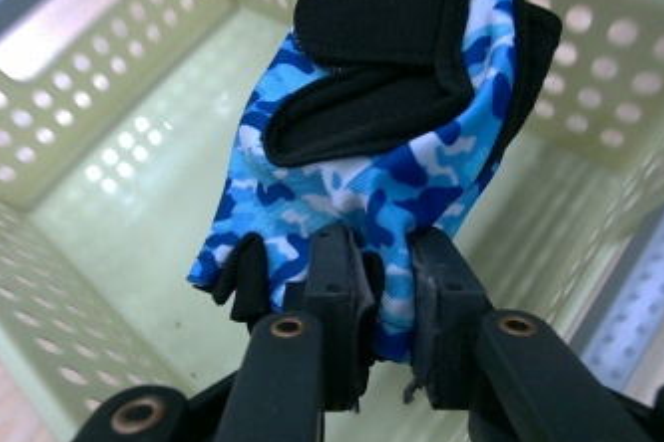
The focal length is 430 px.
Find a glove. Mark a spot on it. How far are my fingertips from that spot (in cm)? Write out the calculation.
Where the fingertips would meet: pixel (378, 255), depth ≈ 11.4 cm
Glove: pixel (391, 100), depth ≈ 9.2 cm
Forward = object depth − fingertip depth = 9.2 − 11.4 = -2.2 cm
Right of the fingertips ≈ 0.1 cm
Down from the fingertips ≈ -3.4 cm
Straight-line distance = √(forward² + right² + down²) = √((-2.2)² + 0.1² + (-3.4)²) = 4.1 cm
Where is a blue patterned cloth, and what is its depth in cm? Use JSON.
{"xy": [401, 192], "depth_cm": 8.7}
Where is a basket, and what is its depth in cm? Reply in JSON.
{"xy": [72, 166], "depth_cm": 26.2}
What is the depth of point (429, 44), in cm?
8.8
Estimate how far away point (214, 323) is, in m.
0.20
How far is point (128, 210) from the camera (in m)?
0.24
